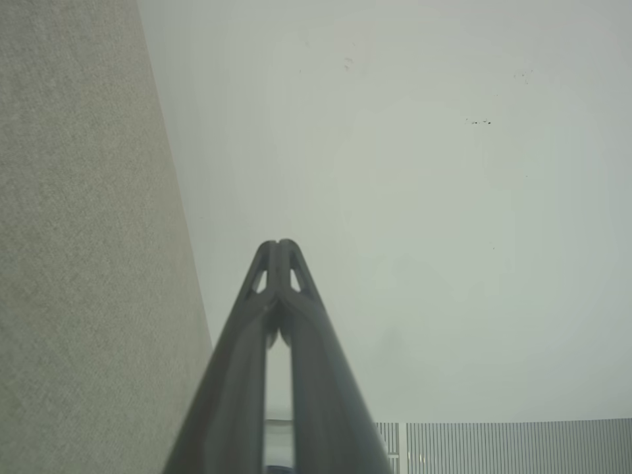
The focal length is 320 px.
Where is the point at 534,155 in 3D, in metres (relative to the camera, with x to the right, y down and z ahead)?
(0.397, -0.148, 0.600)

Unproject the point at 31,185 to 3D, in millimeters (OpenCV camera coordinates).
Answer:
(-148, -26, 151)

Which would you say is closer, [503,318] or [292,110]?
[292,110]

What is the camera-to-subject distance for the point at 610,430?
1075 mm

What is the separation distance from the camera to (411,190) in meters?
0.651

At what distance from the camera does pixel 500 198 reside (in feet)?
2.132

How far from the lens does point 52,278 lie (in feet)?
0.548

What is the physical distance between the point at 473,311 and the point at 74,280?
2.714 feet

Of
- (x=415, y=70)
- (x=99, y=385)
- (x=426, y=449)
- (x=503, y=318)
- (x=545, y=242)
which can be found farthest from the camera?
(x=426, y=449)

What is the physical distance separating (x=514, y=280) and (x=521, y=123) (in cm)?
36.1

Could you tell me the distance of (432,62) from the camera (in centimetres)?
52.1

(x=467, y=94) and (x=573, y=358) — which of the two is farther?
(x=573, y=358)

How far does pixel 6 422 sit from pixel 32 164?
0.427 feet

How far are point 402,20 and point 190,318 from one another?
534 millimetres

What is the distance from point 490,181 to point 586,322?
51.2 centimetres

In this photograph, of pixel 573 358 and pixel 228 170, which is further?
pixel 573 358

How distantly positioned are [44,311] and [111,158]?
115 mm

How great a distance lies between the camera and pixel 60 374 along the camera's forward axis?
0.174m

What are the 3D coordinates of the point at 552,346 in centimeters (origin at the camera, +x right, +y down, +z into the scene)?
(62.1, 28.8, 87.9)

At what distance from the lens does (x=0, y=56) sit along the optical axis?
0.128 meters

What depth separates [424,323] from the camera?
828 mm

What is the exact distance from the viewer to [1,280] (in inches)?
5.34

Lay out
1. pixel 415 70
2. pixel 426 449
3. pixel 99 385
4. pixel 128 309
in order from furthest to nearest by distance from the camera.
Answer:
pixel 426 449 → pixel 415 70 → pixel 128 309 → pixel 99 385
